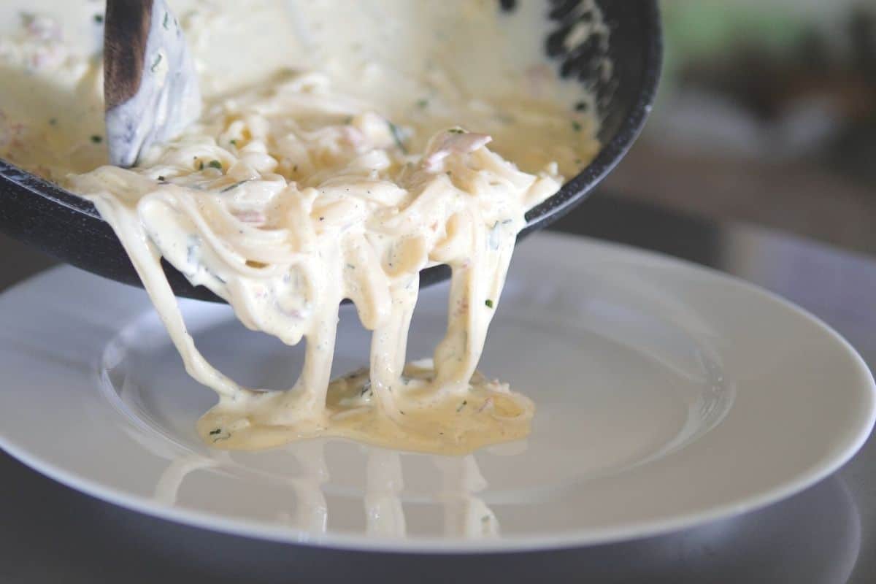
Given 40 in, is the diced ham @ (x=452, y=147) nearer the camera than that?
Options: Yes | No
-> Yes
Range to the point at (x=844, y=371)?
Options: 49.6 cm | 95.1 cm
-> 49.6 cm
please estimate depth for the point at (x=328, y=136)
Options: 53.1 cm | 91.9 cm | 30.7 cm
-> 53.1 cm
